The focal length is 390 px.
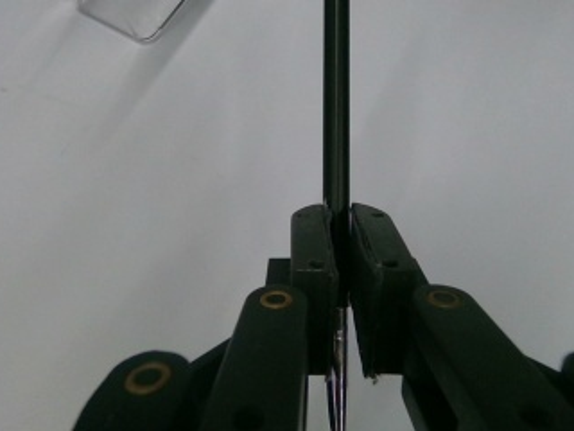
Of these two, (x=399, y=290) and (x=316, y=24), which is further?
(x=316, y=24)

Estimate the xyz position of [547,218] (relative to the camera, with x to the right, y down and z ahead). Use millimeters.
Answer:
(119, 1, 174)

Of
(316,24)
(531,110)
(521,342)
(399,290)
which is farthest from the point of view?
(316,24)

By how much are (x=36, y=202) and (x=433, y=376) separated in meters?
0.210

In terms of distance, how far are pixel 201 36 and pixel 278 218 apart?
0.378 ft

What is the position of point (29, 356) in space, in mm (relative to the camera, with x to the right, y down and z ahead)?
(-119, 65, 183)

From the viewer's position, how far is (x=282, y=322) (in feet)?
0.202

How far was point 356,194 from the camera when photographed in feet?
0.610

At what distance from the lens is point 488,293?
168mm

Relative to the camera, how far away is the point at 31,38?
0.757 ft

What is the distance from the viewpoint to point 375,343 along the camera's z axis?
0.247 ft

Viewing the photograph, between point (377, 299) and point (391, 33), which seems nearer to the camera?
point (377, 299)

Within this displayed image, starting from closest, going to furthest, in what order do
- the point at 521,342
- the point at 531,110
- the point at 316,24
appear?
the point at 521,342
the point at 531,110
the point at 316,24

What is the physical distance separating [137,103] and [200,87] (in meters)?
0.035

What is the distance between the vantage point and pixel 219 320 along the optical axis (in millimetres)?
178

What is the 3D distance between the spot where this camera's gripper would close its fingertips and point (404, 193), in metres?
0.085

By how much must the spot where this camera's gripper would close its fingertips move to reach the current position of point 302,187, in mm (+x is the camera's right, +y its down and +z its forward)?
(-5, -21, 77)

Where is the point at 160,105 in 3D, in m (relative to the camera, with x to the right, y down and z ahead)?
(-0.068, -0.059, 0.210)

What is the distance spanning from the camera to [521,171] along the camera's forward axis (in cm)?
18.1

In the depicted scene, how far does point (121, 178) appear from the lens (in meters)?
0.201

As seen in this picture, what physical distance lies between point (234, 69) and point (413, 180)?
11.2cm

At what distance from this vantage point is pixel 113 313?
0.184 metres

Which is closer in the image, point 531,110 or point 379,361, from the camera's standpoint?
point 379,361

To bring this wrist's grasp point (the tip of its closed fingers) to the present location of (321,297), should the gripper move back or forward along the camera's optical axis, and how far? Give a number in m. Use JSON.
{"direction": "back", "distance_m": 0.041}

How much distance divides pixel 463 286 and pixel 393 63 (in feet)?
0.387

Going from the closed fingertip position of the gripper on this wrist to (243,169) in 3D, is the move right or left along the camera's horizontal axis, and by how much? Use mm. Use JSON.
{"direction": "left", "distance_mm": 35}

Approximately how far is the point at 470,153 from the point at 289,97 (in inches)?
3.73
